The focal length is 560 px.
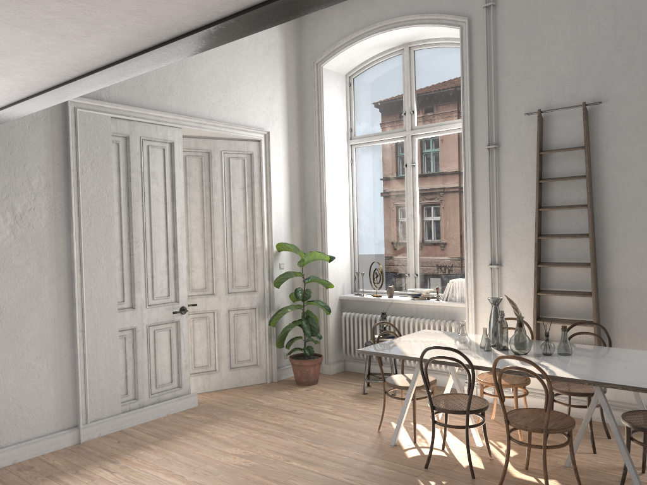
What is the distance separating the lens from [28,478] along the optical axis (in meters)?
4.06

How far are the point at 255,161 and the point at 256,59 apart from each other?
3.83 ft

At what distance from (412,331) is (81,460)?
3.49 m

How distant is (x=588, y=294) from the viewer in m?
4.87

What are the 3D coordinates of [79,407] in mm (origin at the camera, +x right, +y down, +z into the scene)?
(-2058, 1346, 4722)

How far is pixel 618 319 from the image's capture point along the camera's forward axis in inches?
189

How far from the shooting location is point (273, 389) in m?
6.24

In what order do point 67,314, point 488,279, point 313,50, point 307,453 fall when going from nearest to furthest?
point 307,453 < point 67,314 < point 488,279 < point 313,50

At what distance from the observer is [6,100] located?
2.97m

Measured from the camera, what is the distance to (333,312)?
22.6 ft

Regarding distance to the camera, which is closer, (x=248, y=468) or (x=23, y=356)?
(x=248, y=468)

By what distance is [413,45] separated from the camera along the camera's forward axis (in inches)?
255

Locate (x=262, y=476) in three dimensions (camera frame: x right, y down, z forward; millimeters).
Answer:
(-433, 1629, 3982)

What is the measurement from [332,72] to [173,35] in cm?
505

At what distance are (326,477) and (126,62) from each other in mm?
2998

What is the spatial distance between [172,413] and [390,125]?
405cm

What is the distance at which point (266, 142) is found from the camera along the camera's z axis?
21.3 ft

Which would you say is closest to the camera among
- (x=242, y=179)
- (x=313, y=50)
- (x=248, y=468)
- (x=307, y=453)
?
(x=248, y=468)

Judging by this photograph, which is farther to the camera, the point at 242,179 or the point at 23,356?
the point at 242,179

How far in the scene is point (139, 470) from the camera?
4.15 metres

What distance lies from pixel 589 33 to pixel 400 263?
310 centimetres

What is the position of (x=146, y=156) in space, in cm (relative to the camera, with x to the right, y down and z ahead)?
(-168, -87, 534)

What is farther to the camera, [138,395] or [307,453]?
[138,395]
